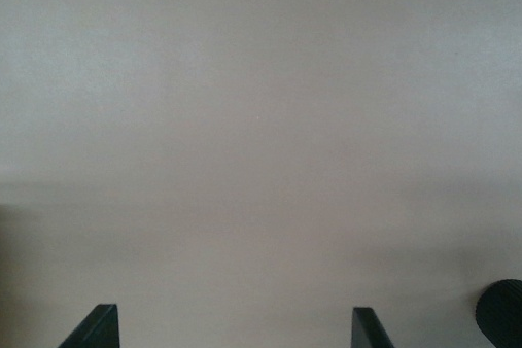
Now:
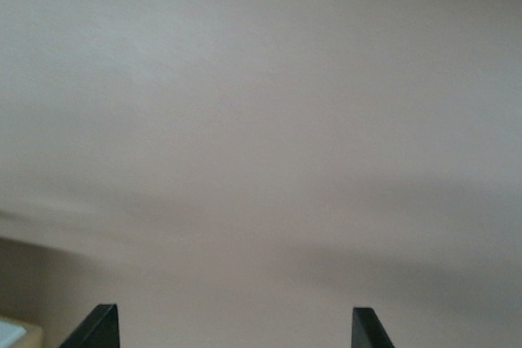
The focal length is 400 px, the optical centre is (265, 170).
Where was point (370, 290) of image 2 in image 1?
[215, 184]
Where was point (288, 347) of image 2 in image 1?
[168, 241]
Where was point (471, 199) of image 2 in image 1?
[267, 101]
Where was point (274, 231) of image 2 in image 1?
[137, 155]
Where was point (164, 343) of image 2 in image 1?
[77, 260]
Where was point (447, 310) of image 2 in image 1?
[273, 187]
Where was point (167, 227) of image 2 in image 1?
[59, 169]
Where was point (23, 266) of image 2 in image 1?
out of view
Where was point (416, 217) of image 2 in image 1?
[233, 123]
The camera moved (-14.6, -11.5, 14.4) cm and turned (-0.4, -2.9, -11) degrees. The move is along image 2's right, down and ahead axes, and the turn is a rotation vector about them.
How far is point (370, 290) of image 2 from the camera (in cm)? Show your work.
Match in image 1: (215, 184)
Lens distortion: small
Corrected for the turn = (215, 184) rotated by (0.4, 2.9, 11) degrees = (234, 173)
Shift in x = 234 - 370 = -136 px
Pixels from centre = 234 - 265 = -31 px
Depth = (focal length * move right - pixels from centre * move ahead) / shift = (400 * (-14.6) - (-31) * 14.4) / (-136) = (-5840 - (-446.4)) / (-136) = -5393.6 / (-136) = 39.7 cm
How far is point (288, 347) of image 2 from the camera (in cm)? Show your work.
Match in image 1: (168, 241)
Lens distortion: small
Corrected for the turn = (168, 241) rotated by (0.4, 2.9, 11) degrees = (178, 220)
Shift in y = 220 - 347 = -127 px
Pixels from centre = 220 - 170 = 50 px
Depth = (focal length * move down - pixels from centre * move ahead) / shift = (400 * (-11.5) - 50 * 14.4) / (-127) = (-4600 - 720) / (-127) = -5320 / (-127) = 41.9 cm
